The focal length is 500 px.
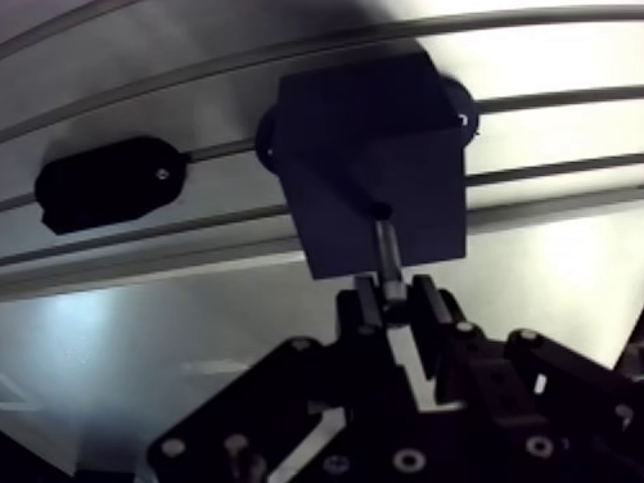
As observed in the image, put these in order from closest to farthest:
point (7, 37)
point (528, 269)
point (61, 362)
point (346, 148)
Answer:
point (346, 148) < point (7, 37) < point (528, 269) < point (61, 362)

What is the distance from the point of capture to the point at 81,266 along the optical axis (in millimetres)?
335

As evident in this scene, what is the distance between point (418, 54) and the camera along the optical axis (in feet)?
0.735

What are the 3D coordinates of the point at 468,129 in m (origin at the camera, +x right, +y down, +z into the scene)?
(0.076, -0.058, 0.243)

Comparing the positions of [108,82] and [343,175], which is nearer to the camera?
[343,175]

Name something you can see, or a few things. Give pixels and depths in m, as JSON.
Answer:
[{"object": "dark cube-shaped block", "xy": [370, 167], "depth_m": 0.192}]

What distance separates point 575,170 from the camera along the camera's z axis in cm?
27.7

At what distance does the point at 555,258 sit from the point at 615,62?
14.4 centimetres

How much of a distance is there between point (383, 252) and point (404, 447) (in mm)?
112

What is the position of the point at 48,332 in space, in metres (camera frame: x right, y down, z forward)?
(-0.239, 0.079, 0.378)

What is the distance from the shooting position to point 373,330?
0.447ft

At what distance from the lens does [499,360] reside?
113 millimetres

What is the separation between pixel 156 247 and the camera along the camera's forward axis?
322 mm

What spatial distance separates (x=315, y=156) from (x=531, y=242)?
18.5 centimetres

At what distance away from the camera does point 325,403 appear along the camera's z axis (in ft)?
0.435

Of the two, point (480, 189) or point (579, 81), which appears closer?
point (579, 81)

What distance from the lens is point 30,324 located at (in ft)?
1.218

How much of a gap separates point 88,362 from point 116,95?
27.8 cm
